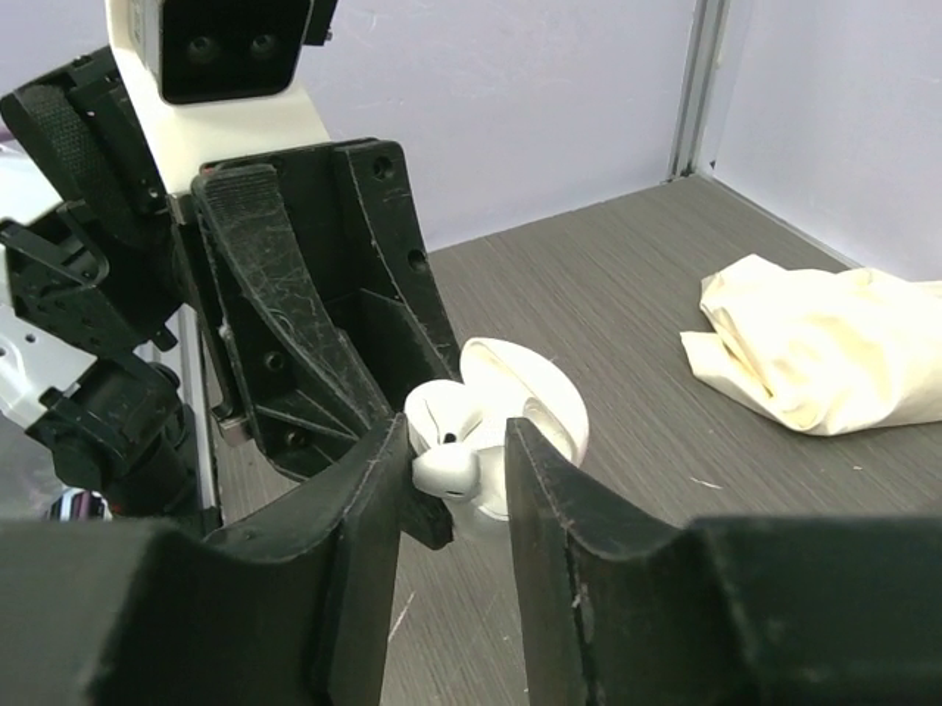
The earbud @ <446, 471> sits 1.1 centimetres from the gripper's fingertips.
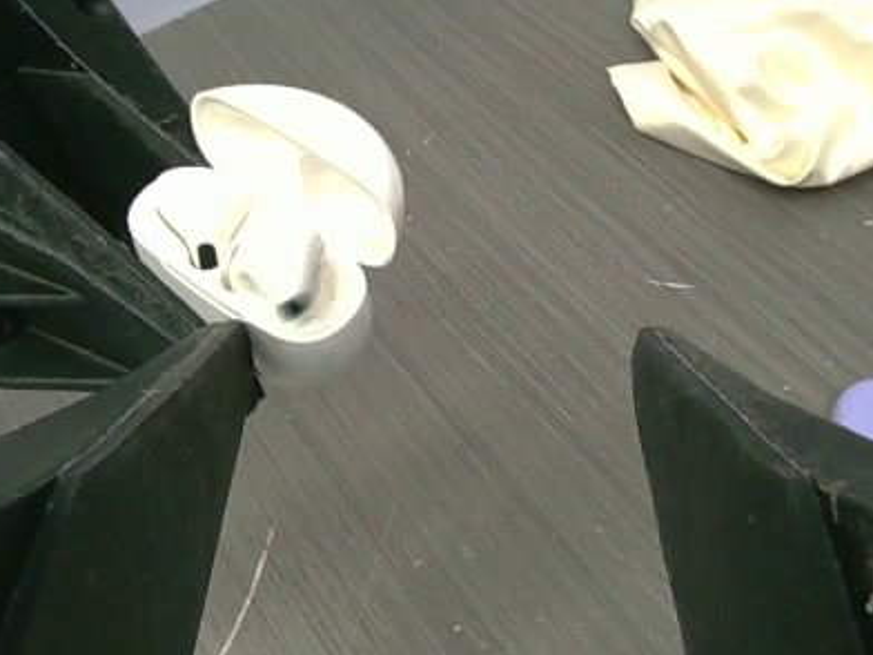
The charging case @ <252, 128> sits 5.0 centimetres from the gripper's fingertips.
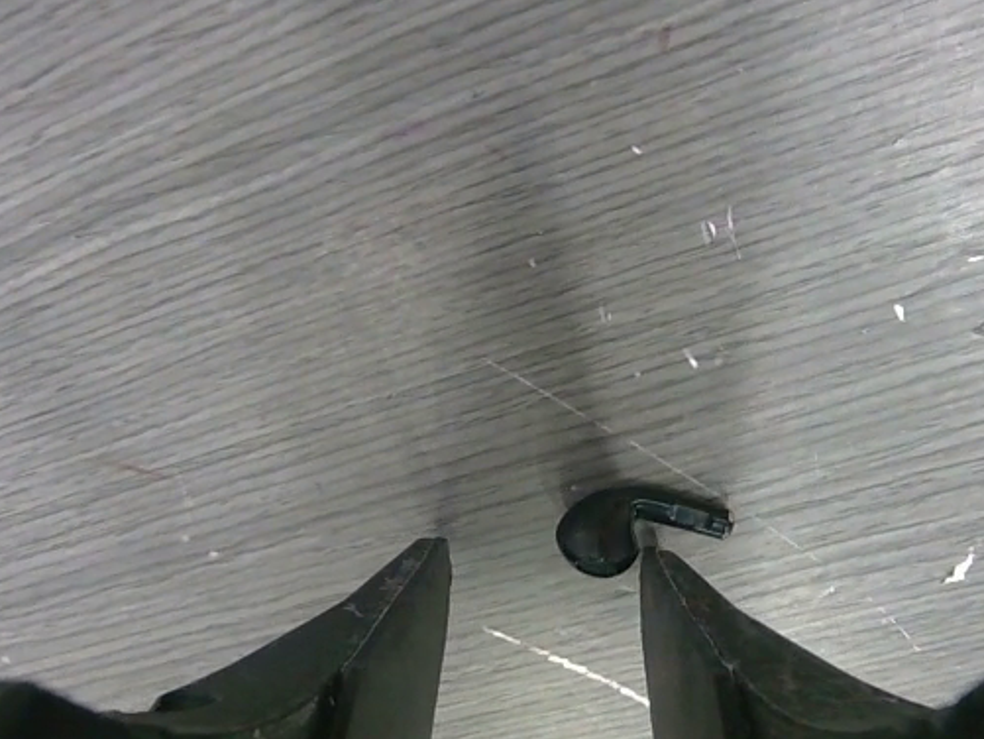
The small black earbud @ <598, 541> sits 1.2 centimetres from the gripper's fingertips.
